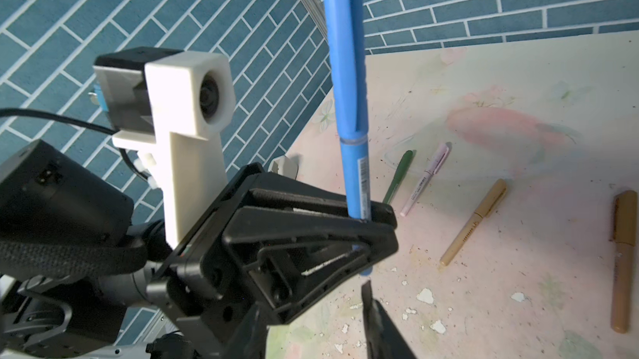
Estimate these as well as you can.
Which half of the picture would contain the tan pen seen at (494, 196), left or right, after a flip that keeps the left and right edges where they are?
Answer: Right
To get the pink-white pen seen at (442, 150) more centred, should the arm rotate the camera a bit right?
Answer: Yes
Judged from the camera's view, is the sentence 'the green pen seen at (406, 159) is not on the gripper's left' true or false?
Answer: True
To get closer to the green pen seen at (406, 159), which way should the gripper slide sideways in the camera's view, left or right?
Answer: Right
